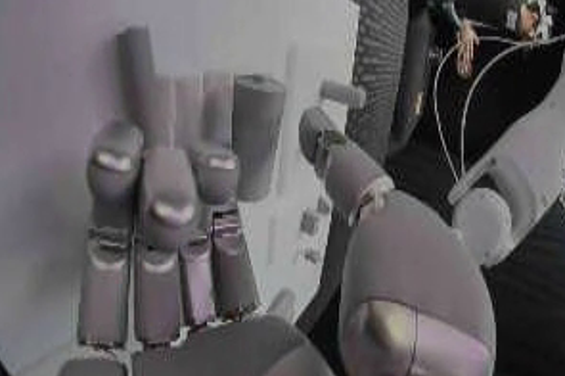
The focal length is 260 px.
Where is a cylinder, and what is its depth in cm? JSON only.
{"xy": [257, 100], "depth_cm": 14.6}
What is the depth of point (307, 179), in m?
0.28
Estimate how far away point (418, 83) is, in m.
1.27
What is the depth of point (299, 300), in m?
0.38
